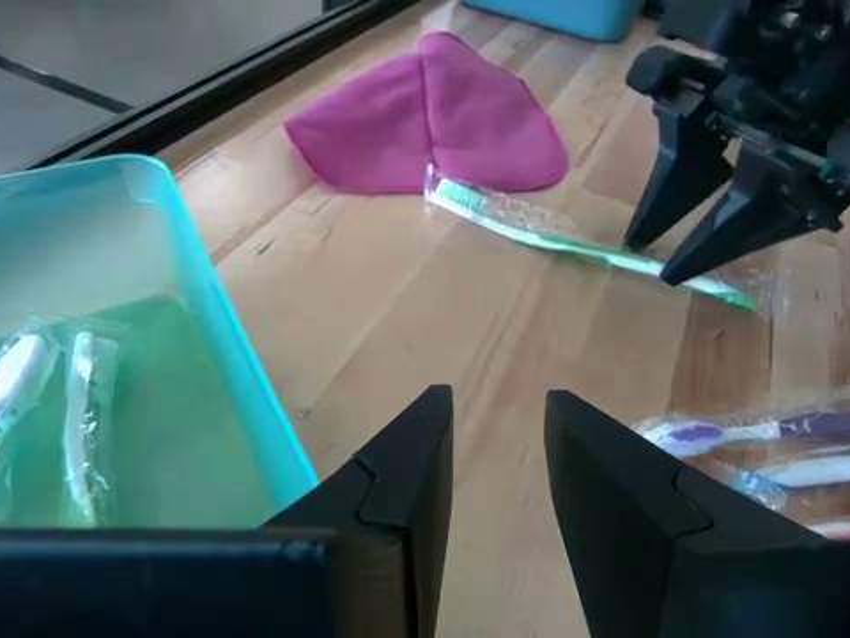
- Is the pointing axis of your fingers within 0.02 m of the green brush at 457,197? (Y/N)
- Y
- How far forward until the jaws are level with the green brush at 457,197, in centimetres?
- 25.7 cm
